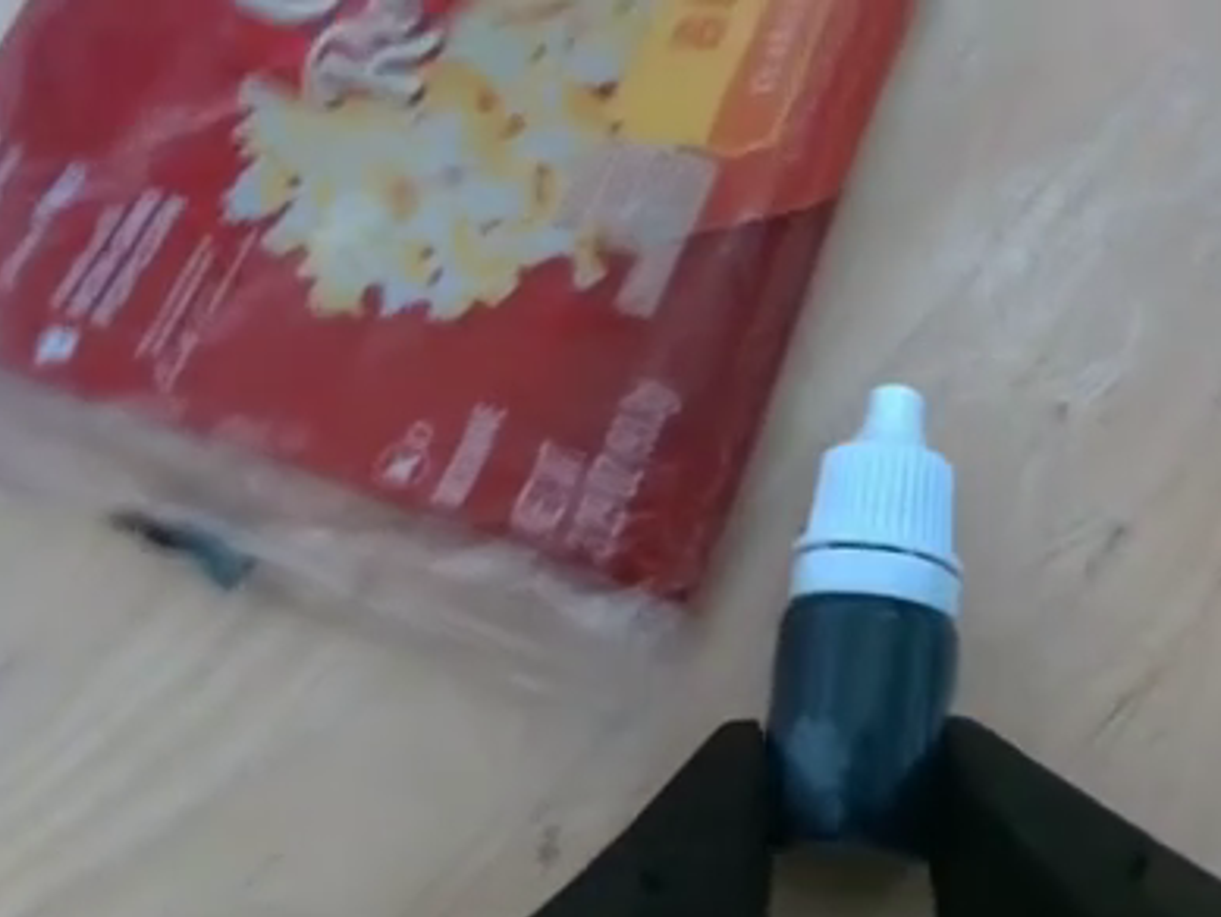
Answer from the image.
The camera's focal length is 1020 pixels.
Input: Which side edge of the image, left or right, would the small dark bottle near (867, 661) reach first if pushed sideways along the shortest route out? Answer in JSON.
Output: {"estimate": "right"}
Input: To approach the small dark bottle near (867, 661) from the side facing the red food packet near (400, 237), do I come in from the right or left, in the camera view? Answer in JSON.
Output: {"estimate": "left"}
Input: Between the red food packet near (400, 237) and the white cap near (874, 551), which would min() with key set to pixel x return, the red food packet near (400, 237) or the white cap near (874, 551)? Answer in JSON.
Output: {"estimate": "the red food packet"}
